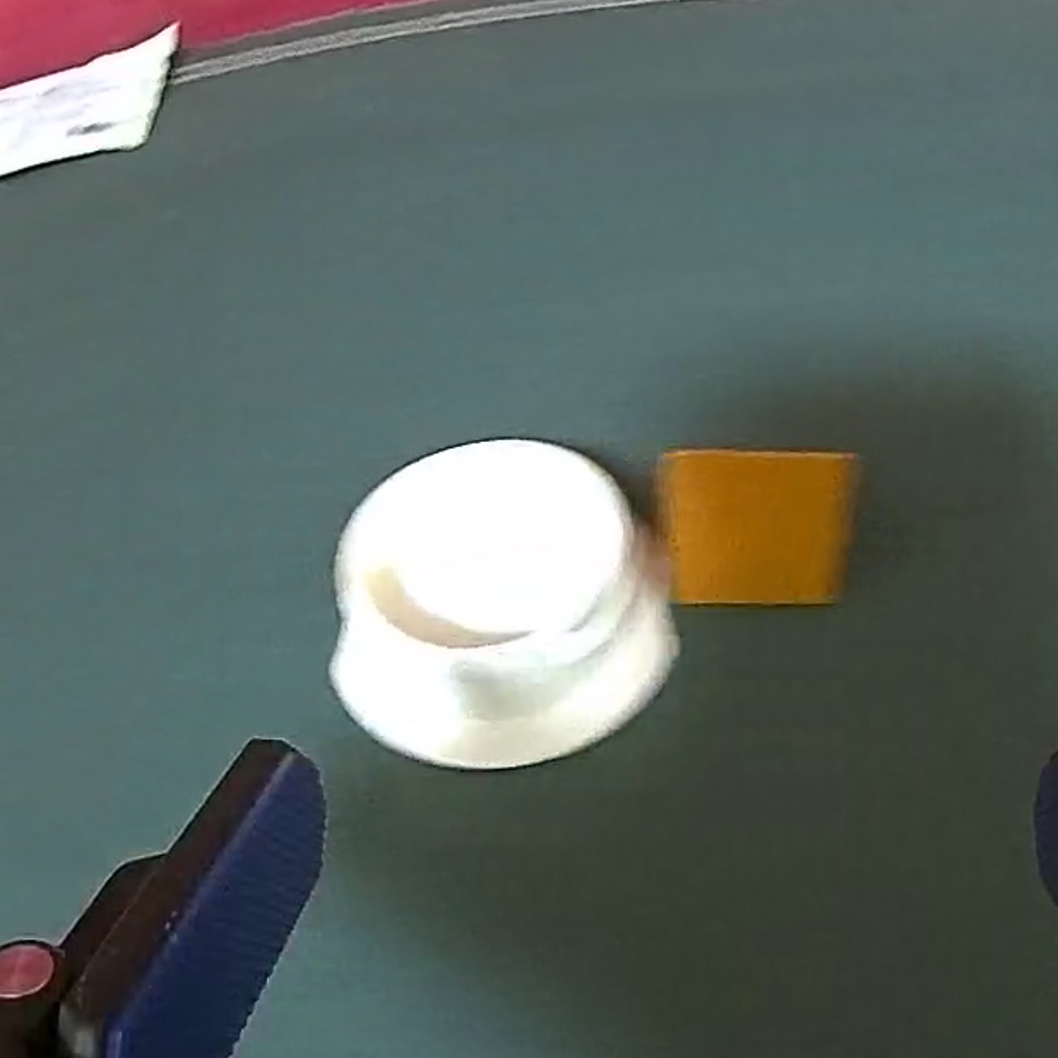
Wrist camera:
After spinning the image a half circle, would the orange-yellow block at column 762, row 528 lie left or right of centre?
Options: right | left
left
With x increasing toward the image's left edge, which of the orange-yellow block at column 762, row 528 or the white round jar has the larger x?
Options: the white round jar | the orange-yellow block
the white round jar
